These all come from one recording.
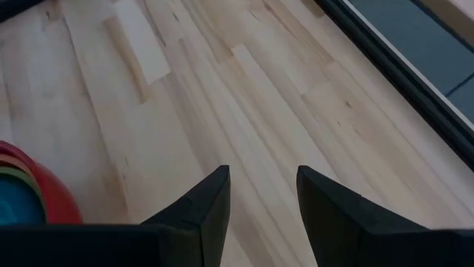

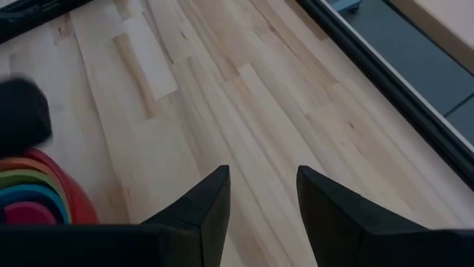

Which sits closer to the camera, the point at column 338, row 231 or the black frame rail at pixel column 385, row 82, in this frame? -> The point at column 338, row 231.
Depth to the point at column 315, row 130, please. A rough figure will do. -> 33 centimetres.
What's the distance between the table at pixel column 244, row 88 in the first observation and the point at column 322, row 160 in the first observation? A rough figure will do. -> 15 centimetres.
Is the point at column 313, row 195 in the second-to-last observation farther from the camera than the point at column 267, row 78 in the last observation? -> No.
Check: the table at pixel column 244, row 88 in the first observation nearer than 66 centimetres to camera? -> Yes.
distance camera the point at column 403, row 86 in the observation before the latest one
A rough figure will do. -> 31 centimetres.
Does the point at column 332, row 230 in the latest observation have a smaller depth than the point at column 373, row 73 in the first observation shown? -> Yes.
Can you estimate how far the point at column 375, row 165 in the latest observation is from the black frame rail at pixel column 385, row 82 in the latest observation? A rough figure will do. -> 12 centimetres.
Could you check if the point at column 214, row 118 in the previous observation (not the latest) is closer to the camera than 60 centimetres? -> Yes.
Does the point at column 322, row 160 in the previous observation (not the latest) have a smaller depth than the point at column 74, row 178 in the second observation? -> Yes.
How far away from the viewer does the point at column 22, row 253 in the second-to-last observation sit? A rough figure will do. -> 4 centimetres.
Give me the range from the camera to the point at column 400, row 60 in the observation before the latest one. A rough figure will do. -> 32 centimetres.
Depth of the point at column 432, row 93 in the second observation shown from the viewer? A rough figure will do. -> 32 centimetres.
